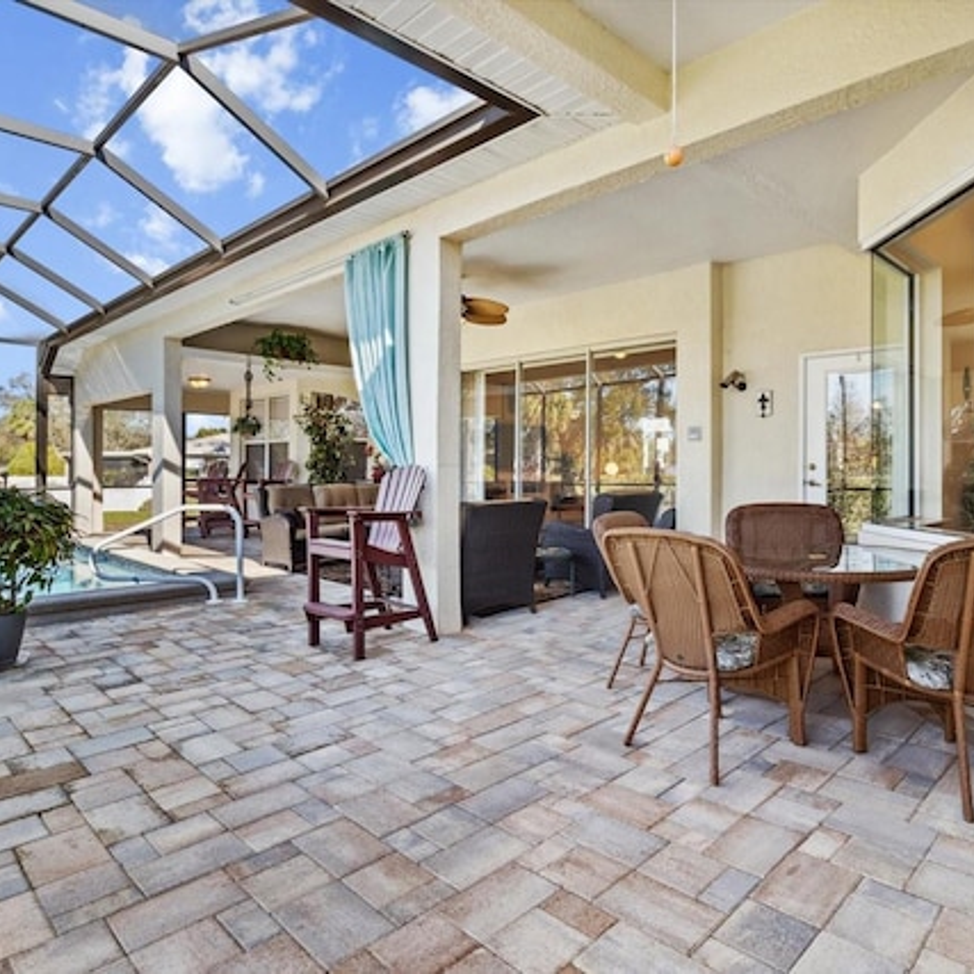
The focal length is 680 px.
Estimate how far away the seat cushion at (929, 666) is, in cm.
231.4
